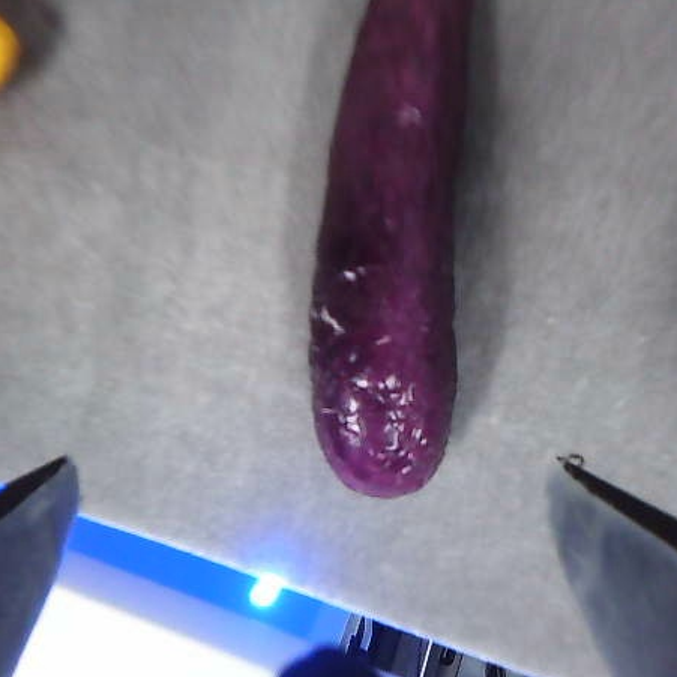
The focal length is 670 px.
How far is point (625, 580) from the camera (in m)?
0.100
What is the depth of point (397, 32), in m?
0.165
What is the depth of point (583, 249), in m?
0.190
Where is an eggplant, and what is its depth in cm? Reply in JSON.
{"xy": [391, 270], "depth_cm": 16.6}
